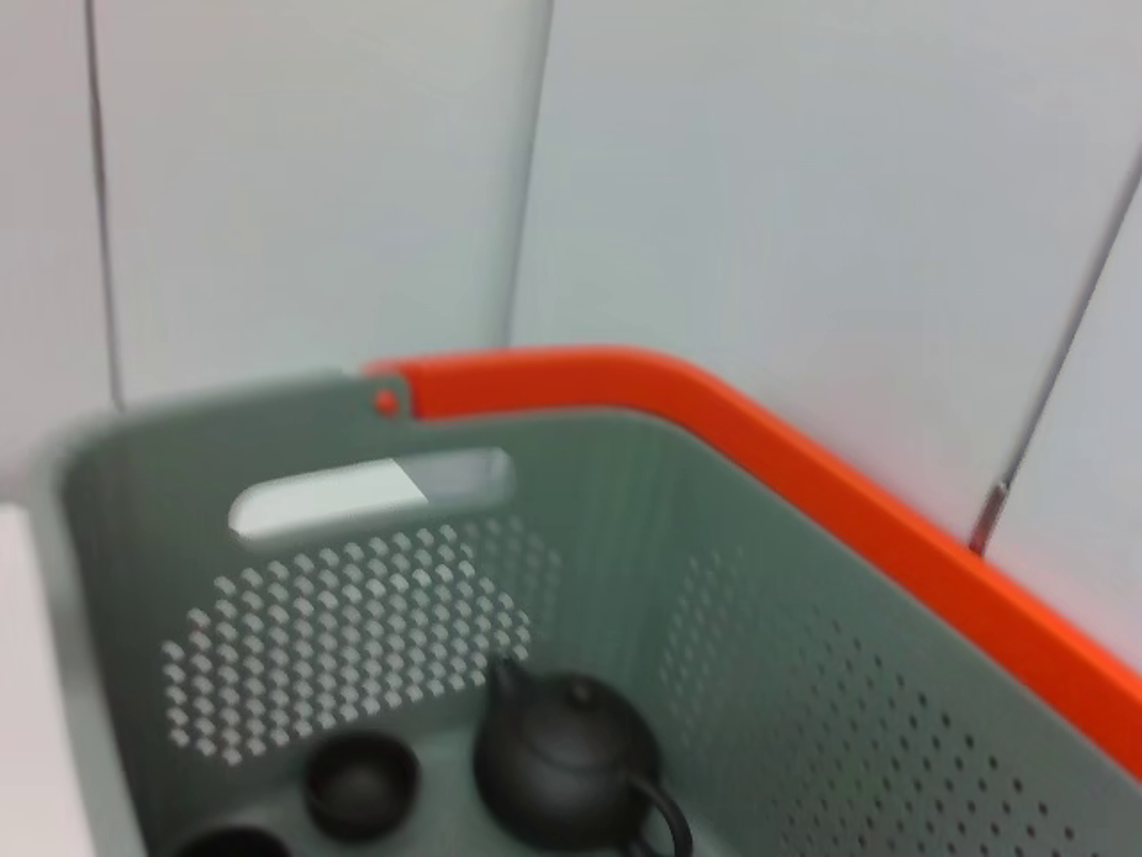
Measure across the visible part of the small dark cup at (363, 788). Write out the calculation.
True size ≈ 4.5 cm
Endpoints: (306, 788), (416, 788)
Size in the image = 416 − 306 = 110 px
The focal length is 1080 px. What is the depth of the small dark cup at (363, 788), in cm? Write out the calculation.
Distance from the camera = focal length × true size / size in the image = 1080 × 4.5 / 110 = 44.2 cm
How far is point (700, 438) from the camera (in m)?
0.438
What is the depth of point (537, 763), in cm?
44.3
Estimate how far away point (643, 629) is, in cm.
49.0
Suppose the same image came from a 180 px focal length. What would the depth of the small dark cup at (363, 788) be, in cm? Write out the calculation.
Distance from the camera = focal length × true size / size in the image = 180 × 4.5 / 110 = 7.4 cm
